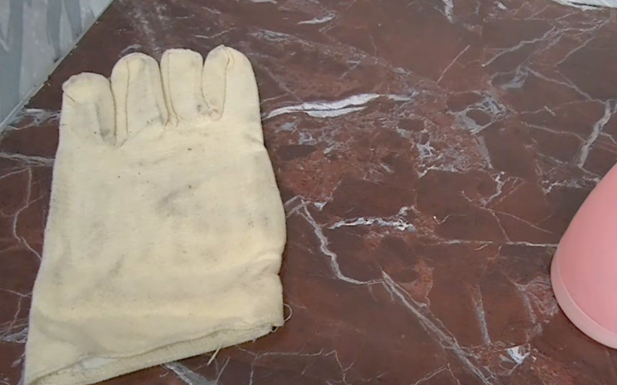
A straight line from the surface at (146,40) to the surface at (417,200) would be 27.6 centimeters long.
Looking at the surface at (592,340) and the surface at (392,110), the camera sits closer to the surface at (592,340).
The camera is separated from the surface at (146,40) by 45.9 centimeters.
